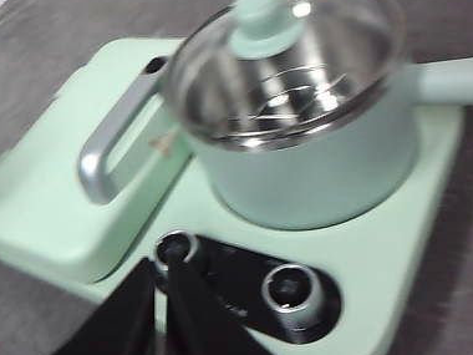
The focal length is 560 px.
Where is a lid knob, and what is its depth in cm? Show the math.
Location: (268, 29)
Edge pixels: (229, 47), (283, 6)
Span in pixels = sqrt((283 - 229)**2 + (47 - 6)**2) = 68 px
True span ~ 4.3 cm
Distance = focal length * true span / span in pixels = 560 * 4.3 / 68 = 35.4 cm
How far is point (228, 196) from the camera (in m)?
0.40
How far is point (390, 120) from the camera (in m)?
0.34
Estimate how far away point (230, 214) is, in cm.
41.0
